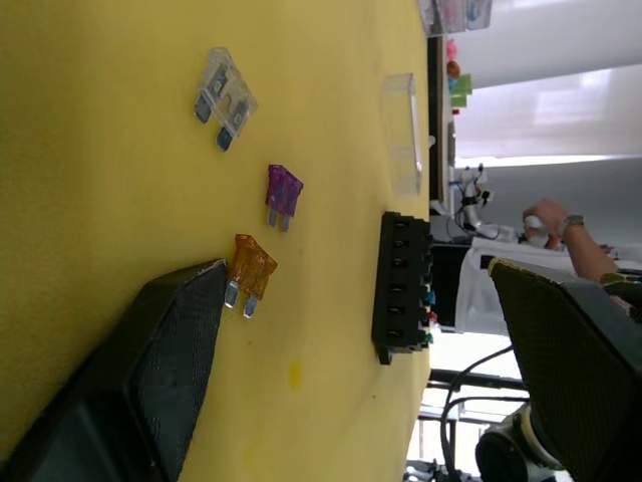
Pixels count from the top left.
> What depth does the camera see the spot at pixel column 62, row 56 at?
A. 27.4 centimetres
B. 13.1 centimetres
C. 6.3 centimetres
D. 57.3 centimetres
C
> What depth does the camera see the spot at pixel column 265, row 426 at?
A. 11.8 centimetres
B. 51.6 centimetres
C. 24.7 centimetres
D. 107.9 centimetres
A
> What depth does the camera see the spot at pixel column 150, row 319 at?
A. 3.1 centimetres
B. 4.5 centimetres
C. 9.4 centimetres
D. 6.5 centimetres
D
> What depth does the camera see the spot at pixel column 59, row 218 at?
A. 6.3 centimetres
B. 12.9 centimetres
A
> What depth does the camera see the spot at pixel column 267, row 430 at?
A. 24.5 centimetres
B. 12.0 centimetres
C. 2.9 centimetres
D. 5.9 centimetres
B
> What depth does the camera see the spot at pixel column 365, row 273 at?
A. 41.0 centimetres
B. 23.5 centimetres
B
